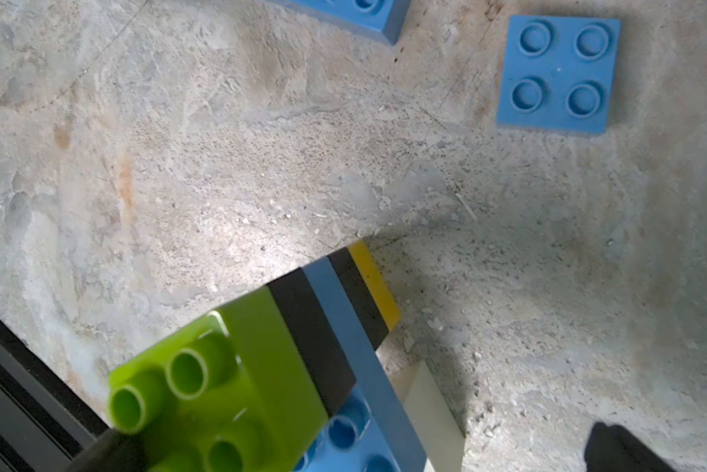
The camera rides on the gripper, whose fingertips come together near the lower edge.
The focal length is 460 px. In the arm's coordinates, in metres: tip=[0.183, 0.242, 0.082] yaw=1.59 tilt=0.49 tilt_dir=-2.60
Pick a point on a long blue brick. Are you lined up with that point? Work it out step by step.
Long blue brick: pixel (389, 447)
Where the gripper would land: (390, 380)
Error right in the image: about 0.002 m
Error up in the image: about -0.012 m
Image right, in the arm's axes = (cos(yaw), sin(yaw)) = (cos(1.59), sin(1.59)) = (-0.019, 1.000)
Image up, in the arm's axes = (-sin(yaw), cos(yaw)) = (-1.000, -0.019)
Move = error right * image right + error up * image up = 0.002 * (-0.019, 1.000) + (-0.012) * (-1.000, -0.019) = (0.012, 0.002) m
New position = tip + move = (0.183, 0.242) + (0.012, 0.002) = (0.195, 0.244) m
Length of the move = sqrt(0.012^2 + 0.002^2) = 0.012 m
Lined up (within 0.02 m)? 0.012 < 0.02, so yes
